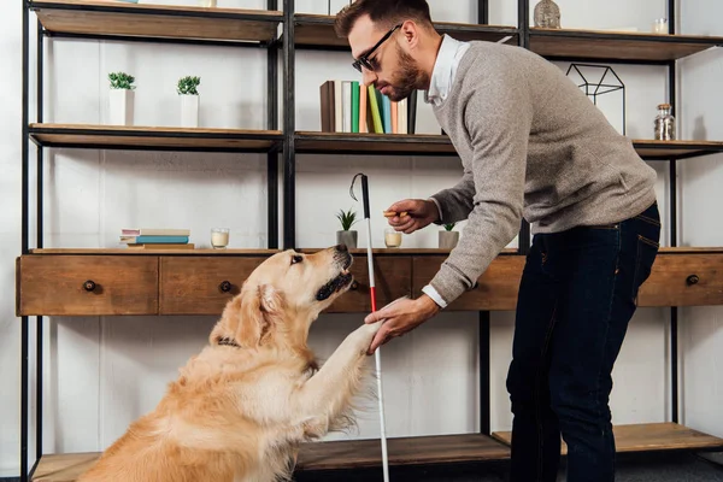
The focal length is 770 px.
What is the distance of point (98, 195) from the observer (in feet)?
10.7

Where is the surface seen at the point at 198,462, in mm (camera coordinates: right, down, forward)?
(-417, 564, 1953)

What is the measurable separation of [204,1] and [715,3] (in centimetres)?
230

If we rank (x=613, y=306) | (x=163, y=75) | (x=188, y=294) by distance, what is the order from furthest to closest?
(x=163, y=75), (x=188, y=294), (x=613, y=306)

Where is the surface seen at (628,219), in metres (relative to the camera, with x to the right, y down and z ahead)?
(0.66, -0.05, 1.90)

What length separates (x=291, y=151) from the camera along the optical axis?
2.97 meters

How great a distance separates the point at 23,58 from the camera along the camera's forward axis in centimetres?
288

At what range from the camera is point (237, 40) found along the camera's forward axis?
131 inches

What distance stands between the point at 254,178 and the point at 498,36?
1.22 metres

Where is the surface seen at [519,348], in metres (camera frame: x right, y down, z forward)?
(0.44, 0.30, 2.15)

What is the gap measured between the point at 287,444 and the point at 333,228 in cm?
148

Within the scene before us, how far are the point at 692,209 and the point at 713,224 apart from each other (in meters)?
0.17

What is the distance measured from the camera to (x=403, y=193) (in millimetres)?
3516

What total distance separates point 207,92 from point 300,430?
1.81m

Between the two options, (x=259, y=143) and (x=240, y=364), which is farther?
(x=259, y=143)

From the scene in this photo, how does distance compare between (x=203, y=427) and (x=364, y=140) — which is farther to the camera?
(x=364, y=140)

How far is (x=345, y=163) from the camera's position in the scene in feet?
11.3

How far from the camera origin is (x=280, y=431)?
6.78 ft

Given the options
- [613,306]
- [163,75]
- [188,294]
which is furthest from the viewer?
[163,75]

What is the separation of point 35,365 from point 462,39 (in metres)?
2.27

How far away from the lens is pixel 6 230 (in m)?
3.18

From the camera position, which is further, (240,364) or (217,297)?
(217,297)

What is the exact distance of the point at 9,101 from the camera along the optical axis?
317 cm
